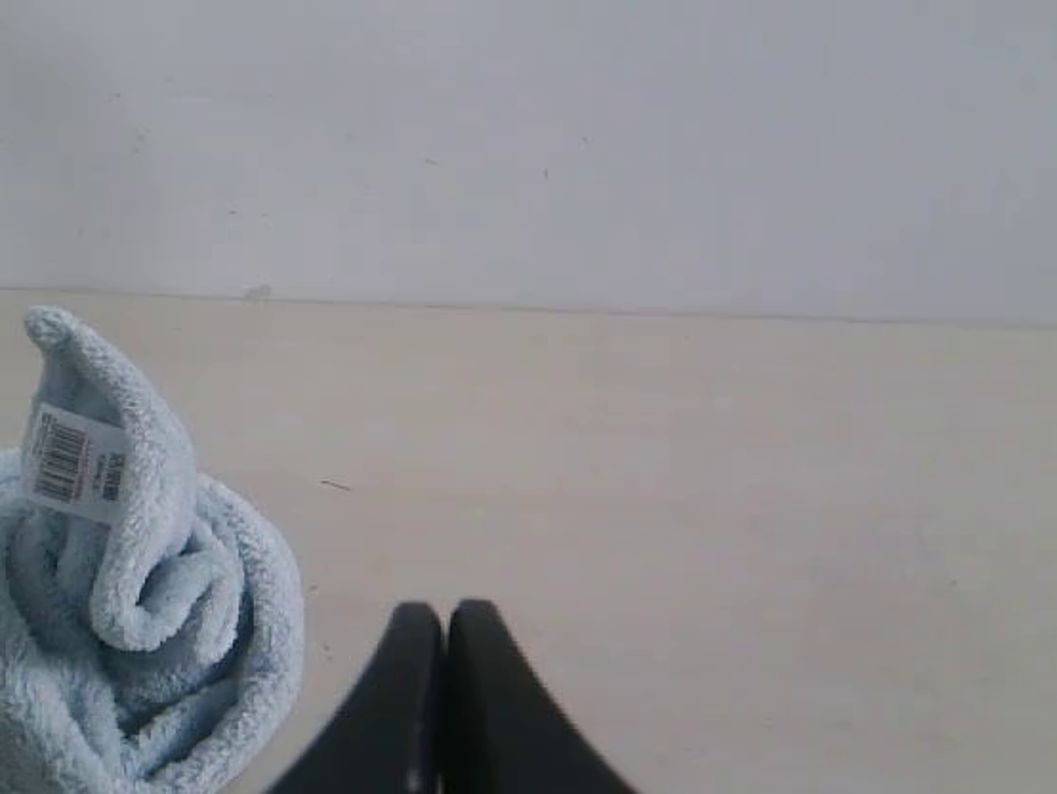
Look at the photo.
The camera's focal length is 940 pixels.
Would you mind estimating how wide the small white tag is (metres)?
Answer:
To fit around the small white tag, the fingers should spread 0.027 metres.
